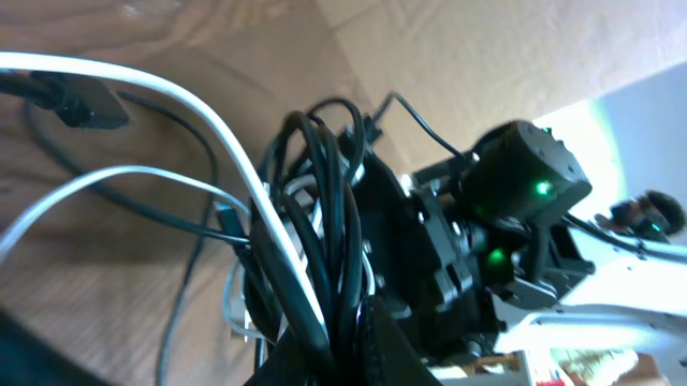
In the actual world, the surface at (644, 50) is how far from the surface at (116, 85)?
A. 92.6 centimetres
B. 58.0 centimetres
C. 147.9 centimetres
A.
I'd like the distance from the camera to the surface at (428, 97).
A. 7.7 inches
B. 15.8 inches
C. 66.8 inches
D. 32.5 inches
D.
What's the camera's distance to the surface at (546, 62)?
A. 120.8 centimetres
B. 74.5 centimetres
B.
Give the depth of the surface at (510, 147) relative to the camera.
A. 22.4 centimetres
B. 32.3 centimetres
A.
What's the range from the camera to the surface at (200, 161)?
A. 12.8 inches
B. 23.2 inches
A.
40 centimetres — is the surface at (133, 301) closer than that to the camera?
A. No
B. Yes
B.
